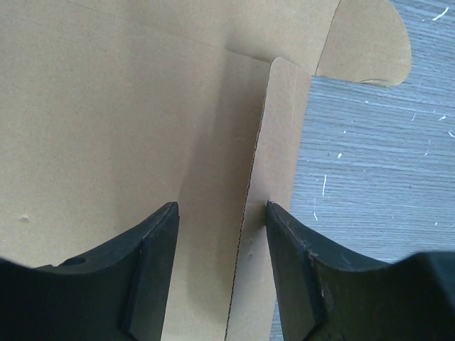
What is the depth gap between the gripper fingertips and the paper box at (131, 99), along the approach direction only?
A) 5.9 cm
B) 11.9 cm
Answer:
A
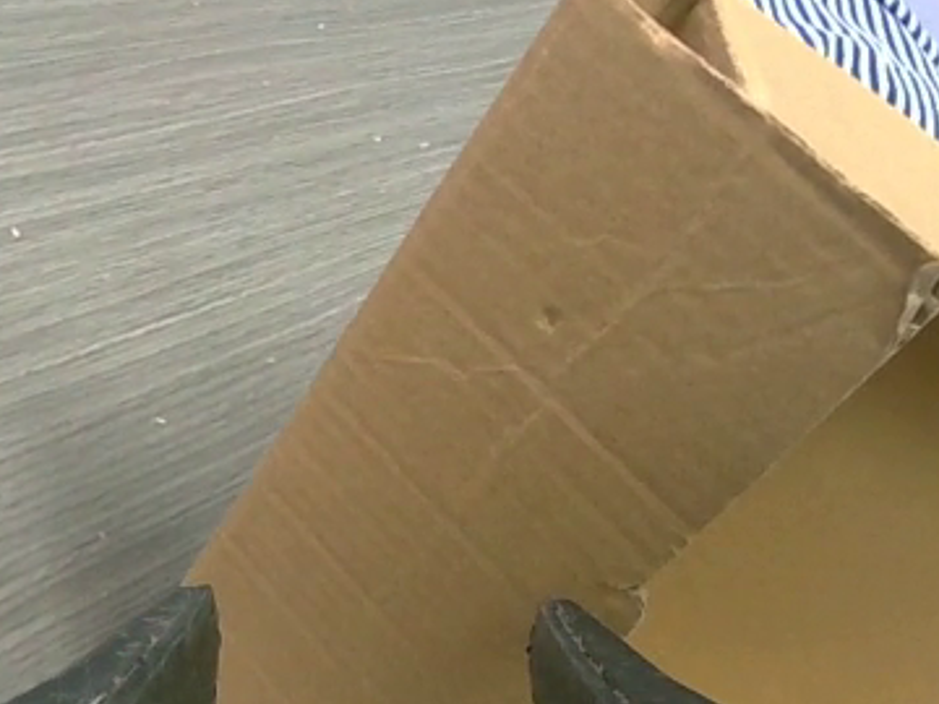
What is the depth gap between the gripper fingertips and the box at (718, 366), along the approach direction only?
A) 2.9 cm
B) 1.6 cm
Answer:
B
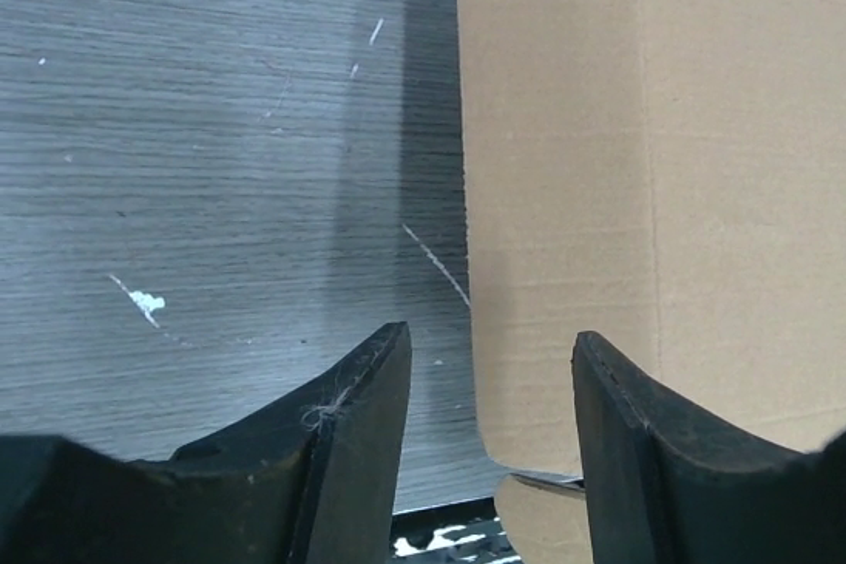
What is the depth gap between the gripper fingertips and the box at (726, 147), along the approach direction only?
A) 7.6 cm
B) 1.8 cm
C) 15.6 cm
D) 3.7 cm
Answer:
A
